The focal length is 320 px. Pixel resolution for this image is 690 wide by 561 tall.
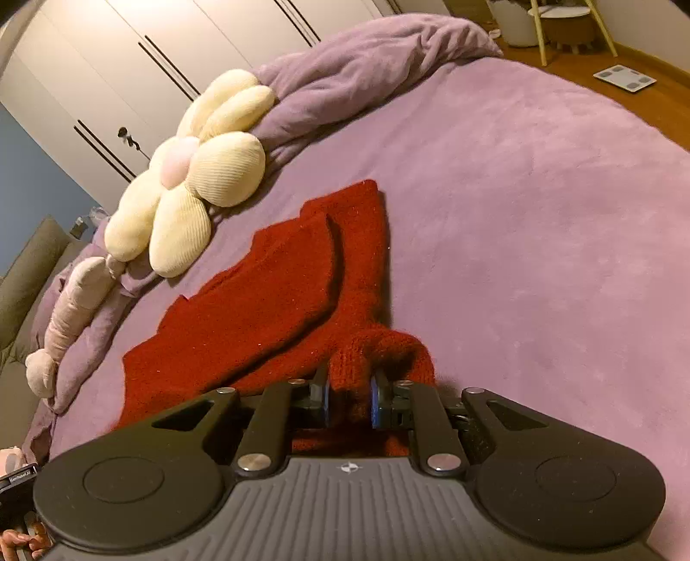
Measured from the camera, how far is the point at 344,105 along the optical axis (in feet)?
1.631

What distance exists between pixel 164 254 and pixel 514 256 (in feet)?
1.999

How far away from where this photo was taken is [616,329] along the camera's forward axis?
0.135 m

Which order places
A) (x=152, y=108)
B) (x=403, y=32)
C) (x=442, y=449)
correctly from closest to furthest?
(x=442, y=449) < (x=403, y=32) < (x=152, y=108)

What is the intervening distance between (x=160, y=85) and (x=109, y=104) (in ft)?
1.432

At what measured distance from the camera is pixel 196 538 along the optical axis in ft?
0.113

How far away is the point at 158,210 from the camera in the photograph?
607 mm

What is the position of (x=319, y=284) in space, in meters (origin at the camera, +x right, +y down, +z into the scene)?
(-0.024, -0.007, 0.257)

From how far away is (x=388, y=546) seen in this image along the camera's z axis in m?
0.037

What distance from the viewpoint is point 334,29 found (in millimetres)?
1468

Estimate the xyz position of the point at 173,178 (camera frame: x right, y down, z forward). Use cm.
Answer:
(-40.1, -26.1, 62.4)

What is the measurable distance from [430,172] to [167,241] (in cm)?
51.5

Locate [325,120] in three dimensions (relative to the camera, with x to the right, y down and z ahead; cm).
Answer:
(-4.3, -31.4, 52.5)

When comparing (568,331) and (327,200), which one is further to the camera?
(327,200)

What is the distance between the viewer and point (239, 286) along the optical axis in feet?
1.093

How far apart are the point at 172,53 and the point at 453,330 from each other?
2.283 m

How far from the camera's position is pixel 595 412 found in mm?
122

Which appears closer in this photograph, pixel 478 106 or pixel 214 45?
pixel 478 106

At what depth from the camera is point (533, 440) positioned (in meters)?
0.058

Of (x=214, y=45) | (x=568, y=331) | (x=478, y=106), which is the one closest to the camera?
(x=568, y=331)

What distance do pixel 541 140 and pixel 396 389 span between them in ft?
0.934

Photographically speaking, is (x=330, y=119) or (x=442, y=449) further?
(x=330, y=119)

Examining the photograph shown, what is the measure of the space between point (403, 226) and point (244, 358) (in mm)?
183
